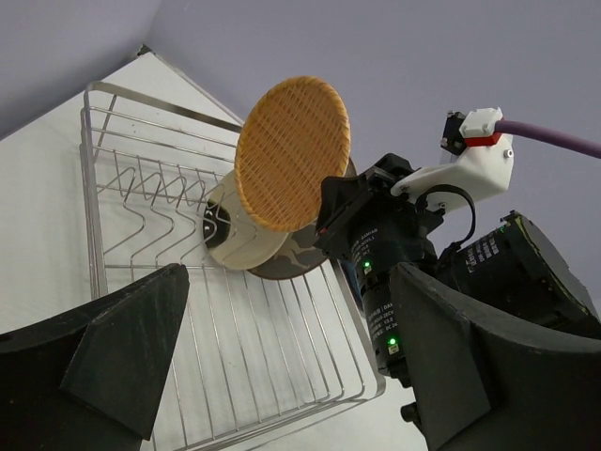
The estimated depth of the rack located at column 114, row 179 from the camera is 46.4 centimetres.
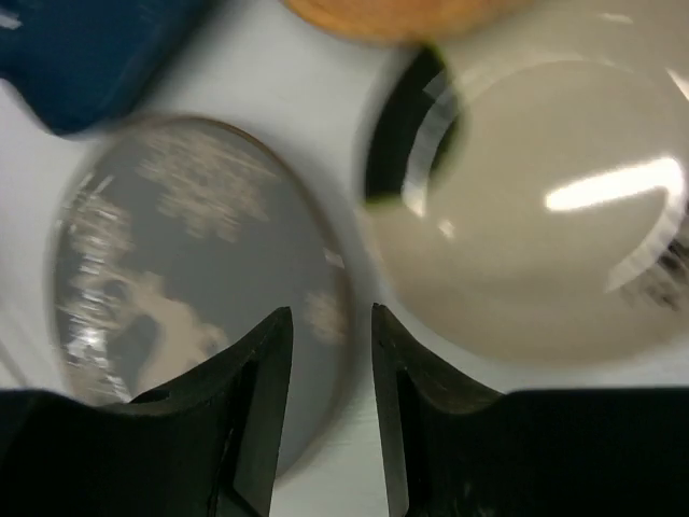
The estimated depth of the grey deer plate located at column 194, row 259 from the camera is 24.1 centimetres.
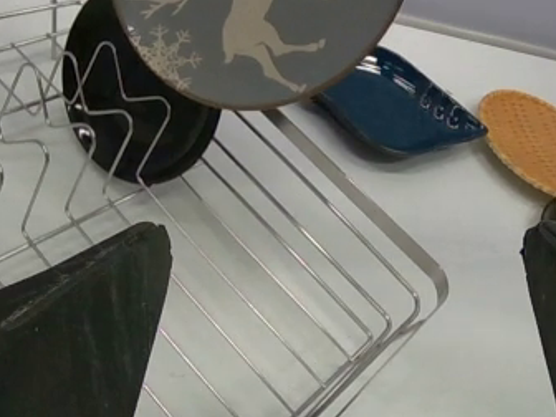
The estimated depth of the black plate located at column 136, row 110 from the camera is 47.8 centimetres.
